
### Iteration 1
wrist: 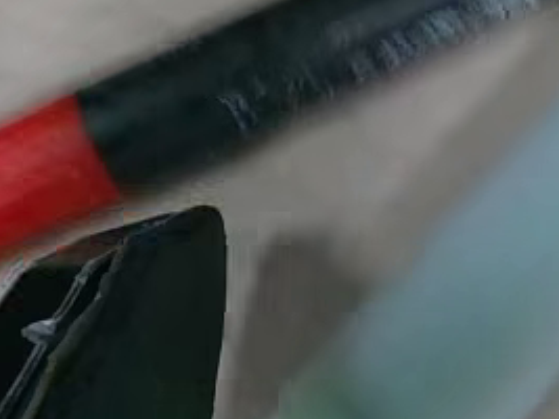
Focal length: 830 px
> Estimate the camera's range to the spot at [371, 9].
Its depth is about 12 cm.

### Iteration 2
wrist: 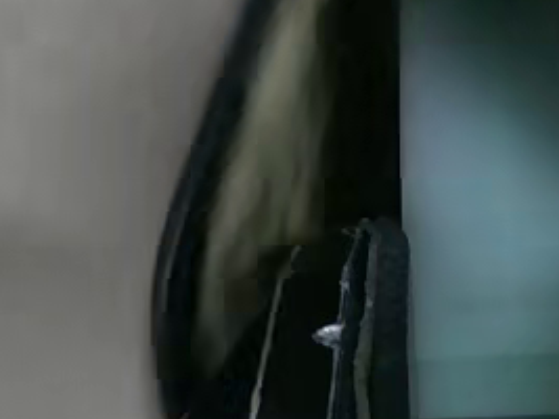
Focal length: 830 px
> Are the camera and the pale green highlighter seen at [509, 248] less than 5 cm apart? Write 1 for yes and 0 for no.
0

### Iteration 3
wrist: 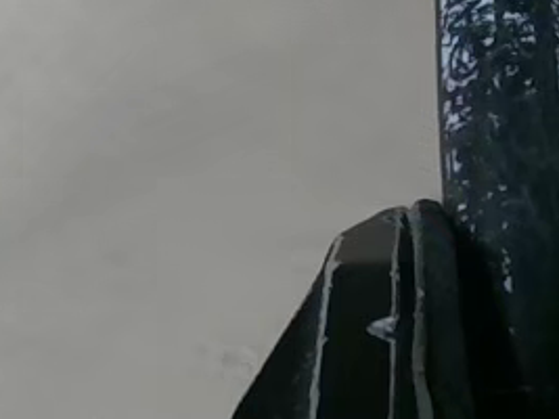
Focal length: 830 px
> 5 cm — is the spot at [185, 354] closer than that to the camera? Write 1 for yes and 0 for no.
0
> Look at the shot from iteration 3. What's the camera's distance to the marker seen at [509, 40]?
The camera is 9 cm from the marker seen at [509, 40].
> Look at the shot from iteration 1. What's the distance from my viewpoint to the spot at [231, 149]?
The camera is 13 cm from the spot at [231, 149].
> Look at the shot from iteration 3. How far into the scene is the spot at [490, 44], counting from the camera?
Roughly 9 cm from the viewpoint.
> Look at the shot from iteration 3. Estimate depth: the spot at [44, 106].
Looks like 12 cm.
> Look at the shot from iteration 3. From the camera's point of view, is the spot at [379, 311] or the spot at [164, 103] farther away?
The spot at [164, 103] is further.
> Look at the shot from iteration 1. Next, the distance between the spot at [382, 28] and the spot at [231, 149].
Somewhere around 3 cm.
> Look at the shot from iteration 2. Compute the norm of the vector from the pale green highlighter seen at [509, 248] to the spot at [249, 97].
approx 3 cm
